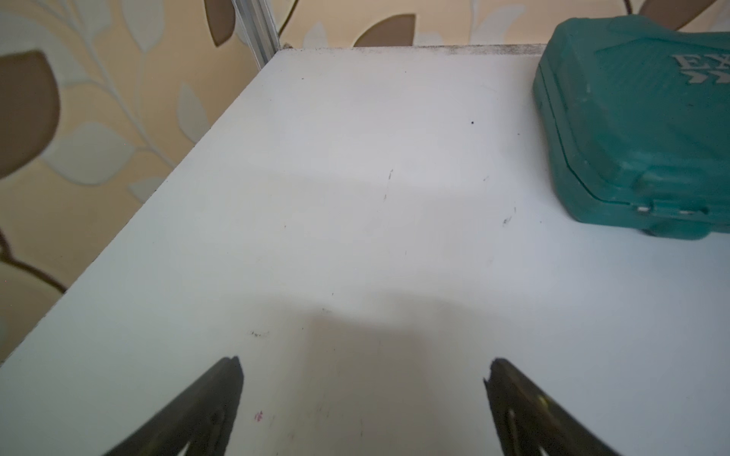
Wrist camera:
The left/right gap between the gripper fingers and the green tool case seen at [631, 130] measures 155 mm to the right.
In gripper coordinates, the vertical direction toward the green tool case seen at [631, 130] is up.
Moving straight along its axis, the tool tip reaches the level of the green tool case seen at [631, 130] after 92 mm.
